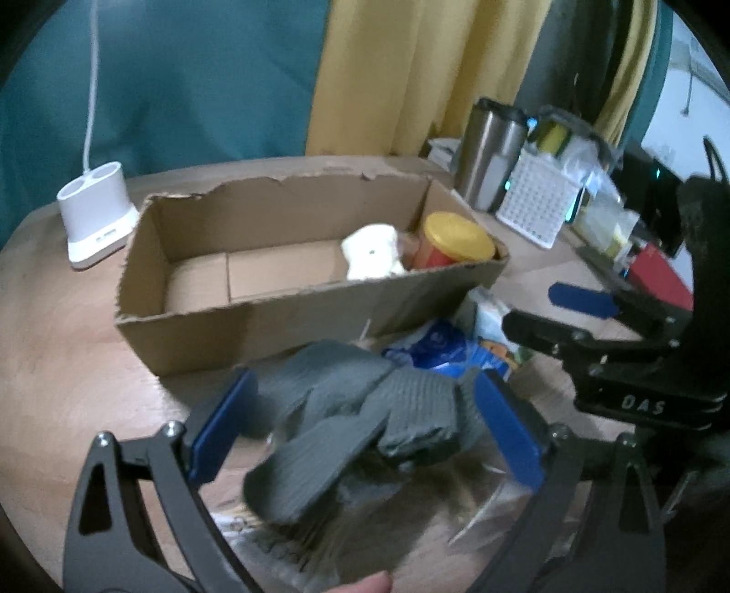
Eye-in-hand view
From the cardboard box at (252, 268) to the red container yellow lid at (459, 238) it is 16.4 cm.
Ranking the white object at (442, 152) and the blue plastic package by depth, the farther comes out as the white object.
